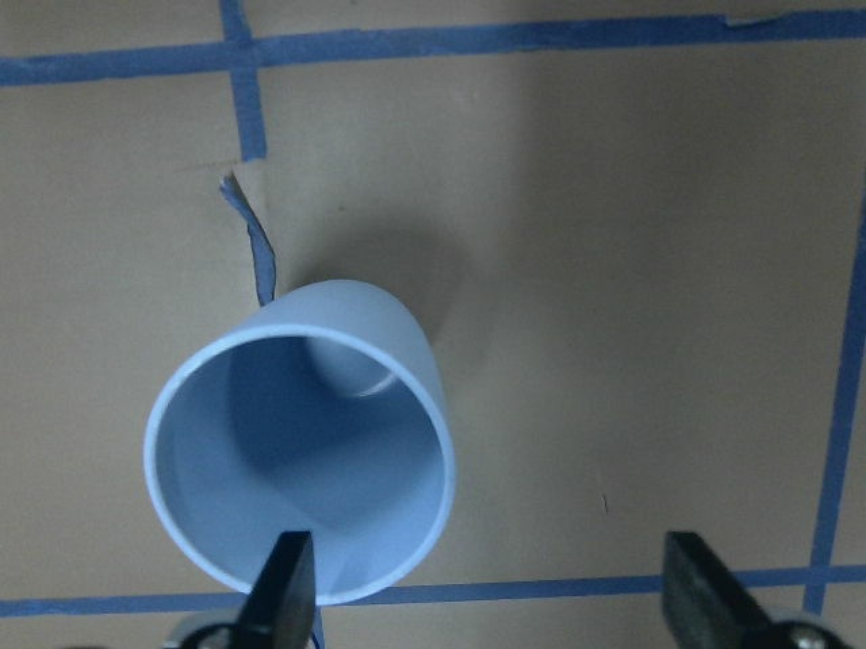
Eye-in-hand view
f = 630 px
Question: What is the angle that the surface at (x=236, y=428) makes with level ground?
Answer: approx. 84°

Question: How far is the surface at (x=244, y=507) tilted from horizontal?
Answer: approx. 90°

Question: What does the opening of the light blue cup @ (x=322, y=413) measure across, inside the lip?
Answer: approx. 74 mm

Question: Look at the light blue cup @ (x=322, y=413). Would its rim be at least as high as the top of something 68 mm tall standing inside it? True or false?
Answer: true

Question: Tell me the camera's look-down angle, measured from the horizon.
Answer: approx. 73°

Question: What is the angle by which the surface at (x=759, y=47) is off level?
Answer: approx. 0°

